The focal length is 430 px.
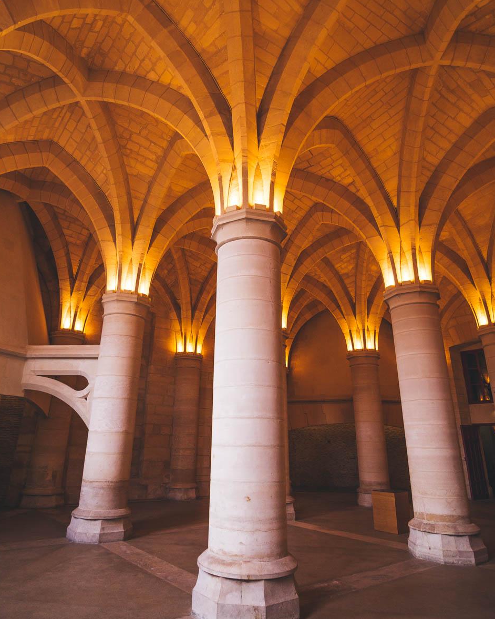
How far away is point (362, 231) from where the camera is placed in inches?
399

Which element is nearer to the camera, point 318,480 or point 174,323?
point 174,323

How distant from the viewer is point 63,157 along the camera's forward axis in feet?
32.3

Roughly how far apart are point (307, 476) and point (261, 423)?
16.5 meters

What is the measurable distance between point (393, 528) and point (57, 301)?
1153 centimetres

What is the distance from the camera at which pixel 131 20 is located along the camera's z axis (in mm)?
6420

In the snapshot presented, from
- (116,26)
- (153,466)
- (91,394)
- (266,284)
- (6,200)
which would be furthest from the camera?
(153,466)

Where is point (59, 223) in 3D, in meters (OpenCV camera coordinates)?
(-5.81, -2.65, 13.15)

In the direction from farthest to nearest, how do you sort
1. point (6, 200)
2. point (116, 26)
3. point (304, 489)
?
point (304, 489) → point (6, 200) → point (116, 26)

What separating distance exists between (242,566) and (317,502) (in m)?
11.5

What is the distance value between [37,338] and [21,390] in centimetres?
182

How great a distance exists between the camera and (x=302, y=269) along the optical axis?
1433cm

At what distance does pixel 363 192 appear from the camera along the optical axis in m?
9.48

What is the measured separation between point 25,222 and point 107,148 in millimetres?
5298

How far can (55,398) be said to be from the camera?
1247 centimetres

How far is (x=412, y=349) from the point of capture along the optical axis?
8138mm

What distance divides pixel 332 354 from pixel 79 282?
11561mm

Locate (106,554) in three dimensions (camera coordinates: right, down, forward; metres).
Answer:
(-2.36, 4.11, 7.27)

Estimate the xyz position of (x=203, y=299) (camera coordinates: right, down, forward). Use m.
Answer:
(-1.64, -0.37, 16.07)

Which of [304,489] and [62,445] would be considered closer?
[62,445]

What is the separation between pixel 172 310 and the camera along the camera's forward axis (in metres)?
16.3

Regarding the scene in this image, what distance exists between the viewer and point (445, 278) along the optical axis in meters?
16.6

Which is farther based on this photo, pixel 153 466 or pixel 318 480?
pixel 318 480
